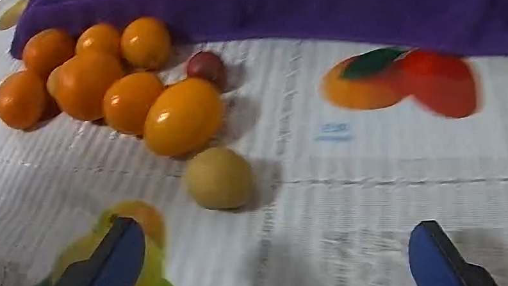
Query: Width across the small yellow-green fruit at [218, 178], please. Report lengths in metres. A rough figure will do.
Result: 0.03 m
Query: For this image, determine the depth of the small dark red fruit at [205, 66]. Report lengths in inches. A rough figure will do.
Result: 8 in
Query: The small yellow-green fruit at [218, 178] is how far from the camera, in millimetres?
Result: 155 mm
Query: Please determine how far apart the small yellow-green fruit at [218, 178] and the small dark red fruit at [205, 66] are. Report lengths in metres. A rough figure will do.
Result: 0.07 m
